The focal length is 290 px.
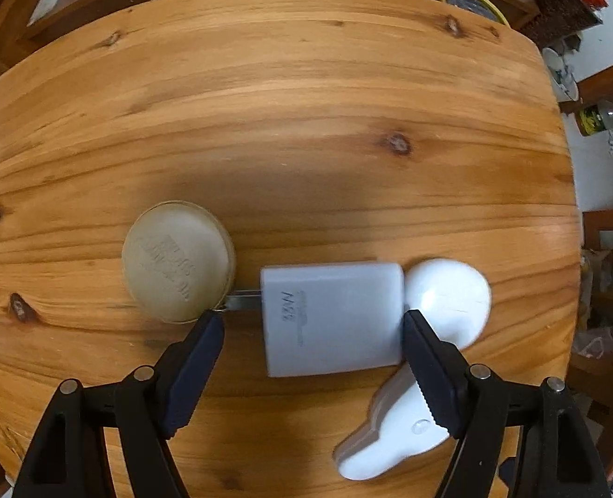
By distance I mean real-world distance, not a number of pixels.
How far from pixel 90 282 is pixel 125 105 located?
3.81 inches

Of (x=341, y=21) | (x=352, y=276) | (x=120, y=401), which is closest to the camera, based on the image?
(x=120, y=401)

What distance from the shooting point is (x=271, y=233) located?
0.424 ft

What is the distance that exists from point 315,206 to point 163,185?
0.07 metres

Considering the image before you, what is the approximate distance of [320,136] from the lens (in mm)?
129

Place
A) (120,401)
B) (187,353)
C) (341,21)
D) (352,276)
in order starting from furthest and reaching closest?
1. (341,21)
2. (352,276)
3. (187,353)
4. (120,401)

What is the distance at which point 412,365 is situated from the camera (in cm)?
9.9

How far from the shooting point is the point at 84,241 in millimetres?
119

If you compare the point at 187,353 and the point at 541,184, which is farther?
the point at 541,184

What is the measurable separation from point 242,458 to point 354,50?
0.790ft

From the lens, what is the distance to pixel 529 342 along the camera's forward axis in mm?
150

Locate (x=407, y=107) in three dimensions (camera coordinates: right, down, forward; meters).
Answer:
(0.054, -0.076, 0.133)

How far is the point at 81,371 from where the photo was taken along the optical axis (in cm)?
12.0

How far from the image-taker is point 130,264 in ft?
0.35

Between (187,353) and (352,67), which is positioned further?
(352,67)

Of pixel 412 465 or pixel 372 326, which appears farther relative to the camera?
pixel 412 465

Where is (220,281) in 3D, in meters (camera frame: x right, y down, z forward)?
(-0.034, 0.013, 0.111)

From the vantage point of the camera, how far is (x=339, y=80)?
0.423ft

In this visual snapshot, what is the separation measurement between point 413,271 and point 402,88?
0.10 m

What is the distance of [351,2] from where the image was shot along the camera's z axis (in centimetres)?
12.7

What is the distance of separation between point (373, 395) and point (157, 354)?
11.5cm

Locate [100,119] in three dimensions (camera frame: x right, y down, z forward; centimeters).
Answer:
(-11.5, -7.0, 11.6)
